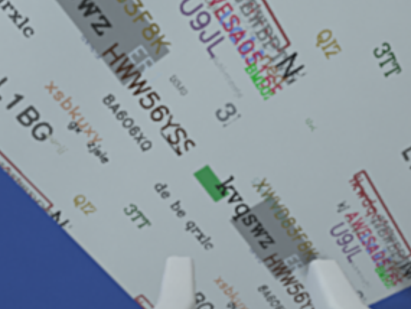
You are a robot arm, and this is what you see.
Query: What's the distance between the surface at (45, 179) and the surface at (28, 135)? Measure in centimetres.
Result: The surface at (45, 179) and the surface at (28, 135) are 2.9 centimeters apart.
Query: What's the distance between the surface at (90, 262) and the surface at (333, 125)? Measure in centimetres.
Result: The surface at (90, 262) and the surface at (333, 125) are 17.4 centimeters apart.
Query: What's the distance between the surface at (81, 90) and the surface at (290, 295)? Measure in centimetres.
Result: The surface at (81, 90) and the surface at (290, 295) are 19.4 centimeters apart.
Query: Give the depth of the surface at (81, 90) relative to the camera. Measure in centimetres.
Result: The z-distance from the camera to the surface at (81, 90) is 22.2 centimeters.
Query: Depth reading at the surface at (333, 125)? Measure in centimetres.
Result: In this image, the depth of the surface at (333, 125) is roughly 24.2 centimeters.
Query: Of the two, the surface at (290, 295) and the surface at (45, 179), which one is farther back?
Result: When the surface at (290, 295) and the surface at (45, 179) are compared by camera distance, the farther is the surface at (290, 295).
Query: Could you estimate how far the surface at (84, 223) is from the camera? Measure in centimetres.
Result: The depth of the surface at (84, 223) is 25.7 centimeters.
